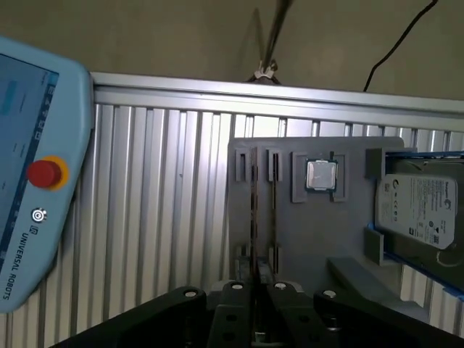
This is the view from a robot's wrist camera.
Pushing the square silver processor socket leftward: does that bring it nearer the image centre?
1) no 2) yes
2
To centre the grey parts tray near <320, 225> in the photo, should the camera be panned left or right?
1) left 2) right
2
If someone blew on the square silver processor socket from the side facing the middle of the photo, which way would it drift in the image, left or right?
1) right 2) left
1
